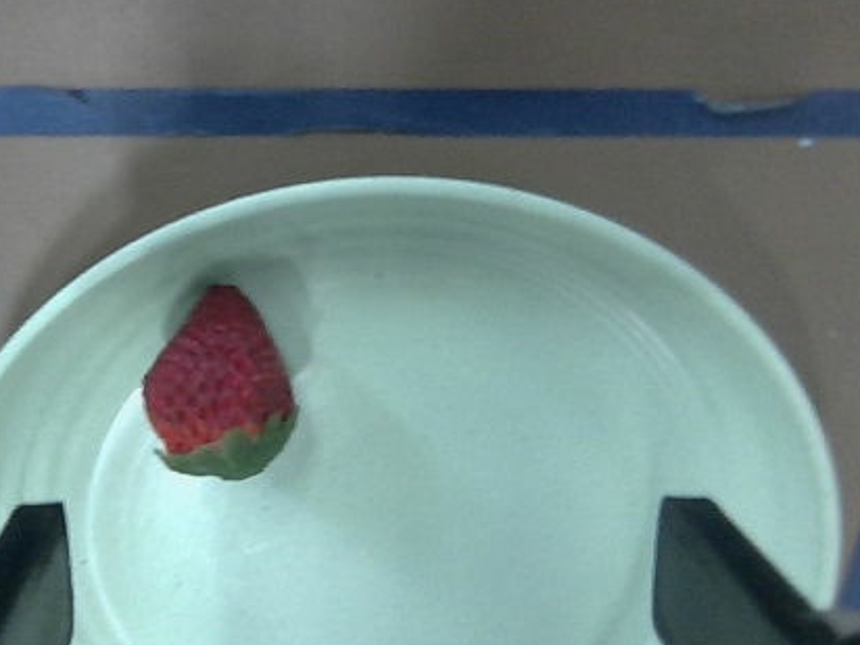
- what in-plane offset gets the end effector aligned with the strawberry at <220, 403> in the wrist cam view
- 2.6 cm to the left, then 0.9 cm up
- which way to nudge the arm for the plate at <410, 606>, left or right
- right
- if the hand moves 3 cm straight ahead, does it still fall short of the plate at <410, 606>
- yes
